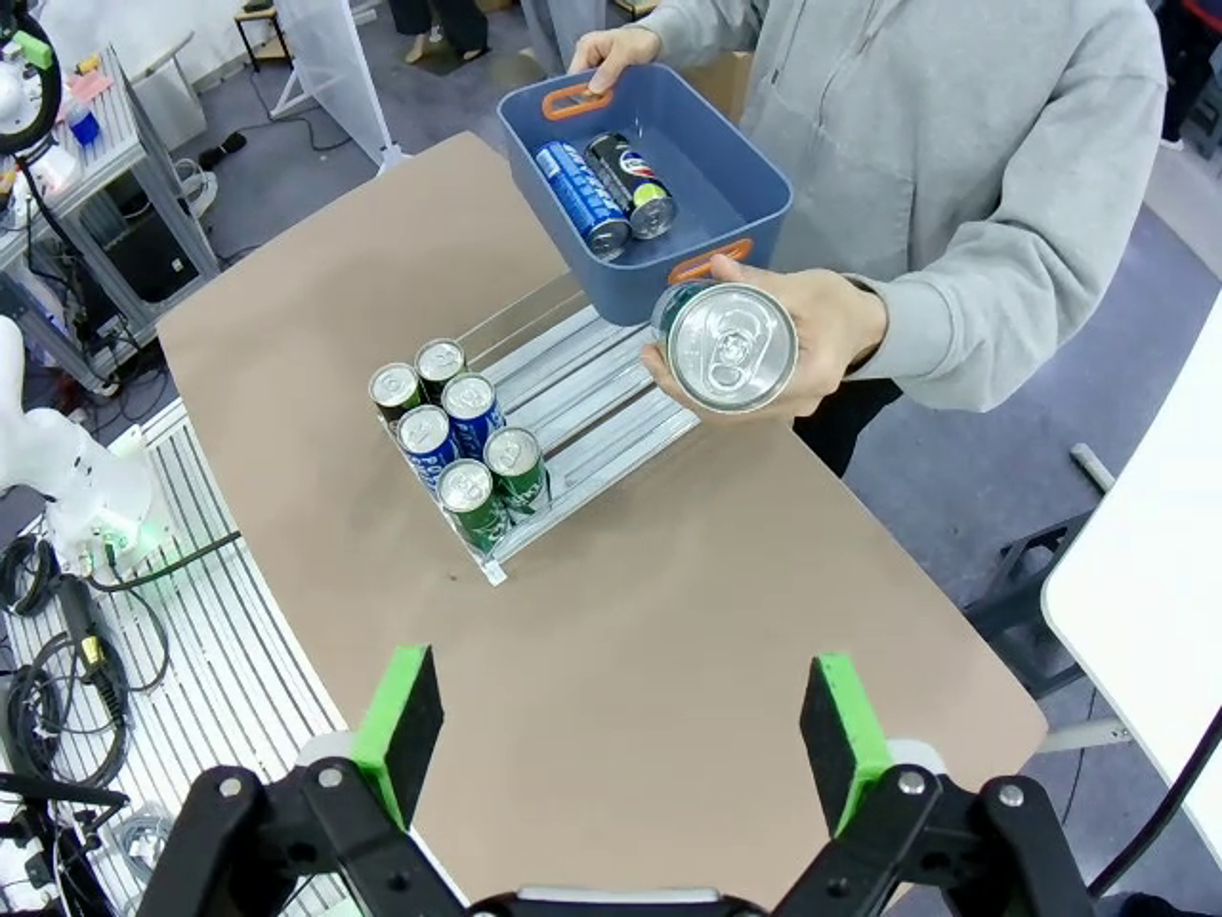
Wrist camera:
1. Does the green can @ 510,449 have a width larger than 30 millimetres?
Yes.
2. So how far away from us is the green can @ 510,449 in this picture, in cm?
62.4 centimetres.
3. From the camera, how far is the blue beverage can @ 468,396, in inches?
25.5 inches.
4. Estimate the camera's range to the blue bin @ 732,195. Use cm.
64.7 centimetres.
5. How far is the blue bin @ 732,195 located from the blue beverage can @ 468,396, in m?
0.331 metres.
